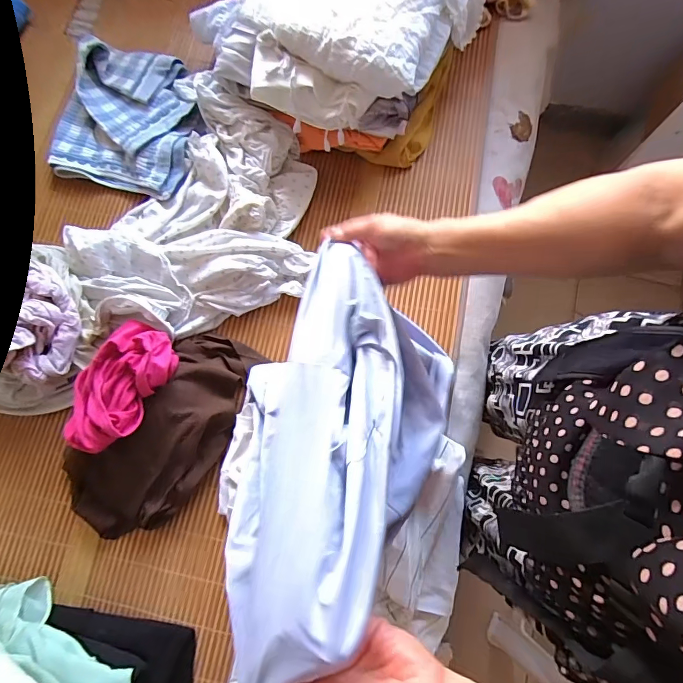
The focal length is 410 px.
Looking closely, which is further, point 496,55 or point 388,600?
point 496,55

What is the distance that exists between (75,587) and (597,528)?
0.654 meters

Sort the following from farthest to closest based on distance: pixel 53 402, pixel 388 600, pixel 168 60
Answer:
pixel 168 60
pixel 53 402
pixel 388 600

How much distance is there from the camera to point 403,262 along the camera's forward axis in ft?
1.385

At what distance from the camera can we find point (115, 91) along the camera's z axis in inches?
29.14

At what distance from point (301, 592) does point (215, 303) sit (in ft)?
1.464

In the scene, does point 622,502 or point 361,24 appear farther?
point 361,24

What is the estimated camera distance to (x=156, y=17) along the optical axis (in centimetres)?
84.6

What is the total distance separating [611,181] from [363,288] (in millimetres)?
214

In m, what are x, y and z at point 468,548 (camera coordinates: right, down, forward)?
(0.178, 0.289, 0.580)

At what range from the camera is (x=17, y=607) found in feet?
1.674

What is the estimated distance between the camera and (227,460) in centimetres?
58.8

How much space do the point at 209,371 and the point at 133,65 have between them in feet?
1.945

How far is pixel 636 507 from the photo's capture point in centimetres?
25.0

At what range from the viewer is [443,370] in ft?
1.783

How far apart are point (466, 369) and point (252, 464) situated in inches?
13.32

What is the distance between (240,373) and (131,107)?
0.523 meters

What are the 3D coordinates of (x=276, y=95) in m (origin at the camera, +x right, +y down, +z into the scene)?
(-0.096, -0.364, 0.613)

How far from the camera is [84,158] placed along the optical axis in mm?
718

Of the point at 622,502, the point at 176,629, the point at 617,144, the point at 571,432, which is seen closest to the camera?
the point at 622,502

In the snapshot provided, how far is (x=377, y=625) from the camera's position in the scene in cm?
31.0

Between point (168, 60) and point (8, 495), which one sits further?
point (168, 60)

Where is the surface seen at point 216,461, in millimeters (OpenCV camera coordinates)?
(-178, 171, 590)
